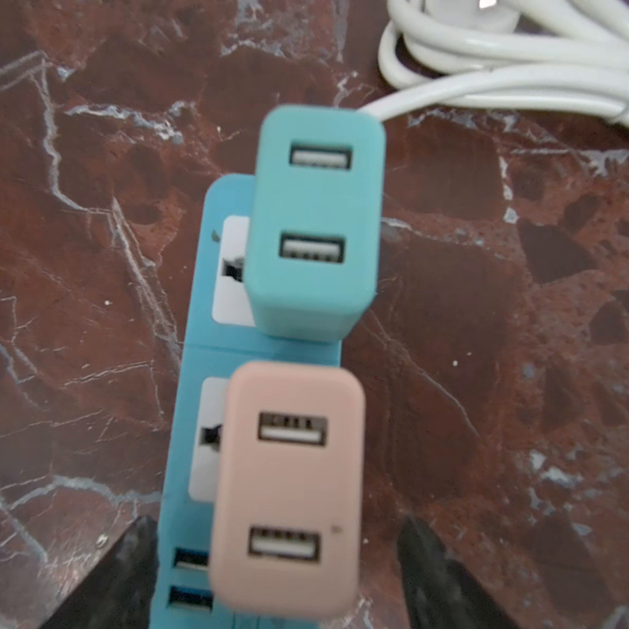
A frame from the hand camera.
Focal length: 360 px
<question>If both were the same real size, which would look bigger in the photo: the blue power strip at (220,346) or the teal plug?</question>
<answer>the teal plug</answer>
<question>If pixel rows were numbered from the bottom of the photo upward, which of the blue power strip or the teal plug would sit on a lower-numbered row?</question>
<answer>the blue power strip</answer>
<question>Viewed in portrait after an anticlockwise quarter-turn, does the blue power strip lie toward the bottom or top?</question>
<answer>bottom</answer>
